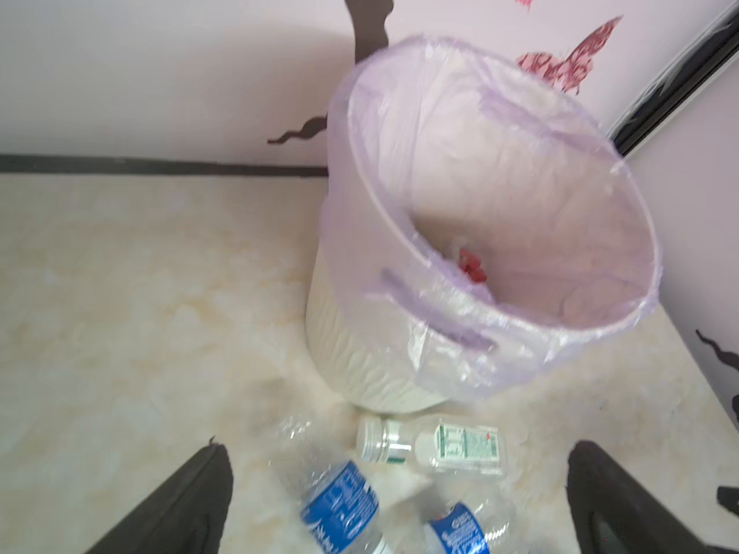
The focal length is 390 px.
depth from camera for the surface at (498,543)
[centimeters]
39.3
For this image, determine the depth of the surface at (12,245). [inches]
17.4
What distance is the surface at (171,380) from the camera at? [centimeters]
42.7
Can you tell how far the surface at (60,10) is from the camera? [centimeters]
38.5
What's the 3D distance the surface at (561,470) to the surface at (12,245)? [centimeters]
68.5
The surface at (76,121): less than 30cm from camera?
no
